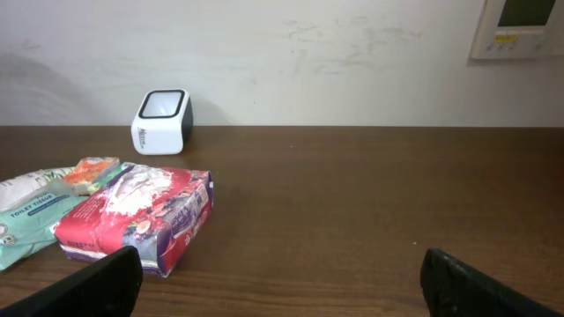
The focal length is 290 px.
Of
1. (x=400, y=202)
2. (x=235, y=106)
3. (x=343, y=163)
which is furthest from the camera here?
(x=235, y=106)

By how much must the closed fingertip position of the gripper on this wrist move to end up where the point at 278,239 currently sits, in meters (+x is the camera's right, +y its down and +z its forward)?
(-0.001, 0.061, 0.242)

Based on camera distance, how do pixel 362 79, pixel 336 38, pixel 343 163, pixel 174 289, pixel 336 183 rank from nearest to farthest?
pixel 174 289 → pixel 336 183 → pixel 343 163 → pixel 336 38 → pixel 362 79

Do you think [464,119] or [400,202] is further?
[464,119]

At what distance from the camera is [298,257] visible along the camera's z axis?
0.311 meters

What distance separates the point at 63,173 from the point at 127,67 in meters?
0.269

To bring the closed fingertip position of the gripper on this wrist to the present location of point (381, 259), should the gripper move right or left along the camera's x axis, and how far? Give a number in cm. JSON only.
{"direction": "right", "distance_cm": 11.0}

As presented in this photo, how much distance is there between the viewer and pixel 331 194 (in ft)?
1.349

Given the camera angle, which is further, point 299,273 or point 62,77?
point 62,77

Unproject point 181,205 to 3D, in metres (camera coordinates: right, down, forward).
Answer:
(-0.105, 0.052, 0.307)

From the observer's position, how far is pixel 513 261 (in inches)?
11.84

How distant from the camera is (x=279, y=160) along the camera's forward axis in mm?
497

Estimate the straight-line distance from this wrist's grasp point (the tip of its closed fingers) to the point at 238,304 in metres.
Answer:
0.202

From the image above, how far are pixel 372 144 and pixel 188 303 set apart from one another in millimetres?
414

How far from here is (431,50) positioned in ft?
1.779

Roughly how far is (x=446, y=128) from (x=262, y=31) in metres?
0.430

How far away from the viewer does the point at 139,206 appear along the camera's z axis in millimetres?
299

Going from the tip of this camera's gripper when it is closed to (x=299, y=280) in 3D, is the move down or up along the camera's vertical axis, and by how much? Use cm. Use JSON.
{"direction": "down", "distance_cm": 8.9}

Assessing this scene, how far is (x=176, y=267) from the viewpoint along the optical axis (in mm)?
304

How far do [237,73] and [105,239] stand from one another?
0.407 metres

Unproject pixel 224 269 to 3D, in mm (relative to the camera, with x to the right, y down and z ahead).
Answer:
(-58, 118, 299)

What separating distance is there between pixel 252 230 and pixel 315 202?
9.8cm

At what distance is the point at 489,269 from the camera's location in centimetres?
29.2

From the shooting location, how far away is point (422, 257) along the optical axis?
30.8cm

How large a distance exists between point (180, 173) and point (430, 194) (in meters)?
0.343

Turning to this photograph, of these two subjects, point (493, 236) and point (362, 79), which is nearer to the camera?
point (493, 236)

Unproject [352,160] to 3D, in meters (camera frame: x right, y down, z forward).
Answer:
(0.125, 0.006, 0.491)
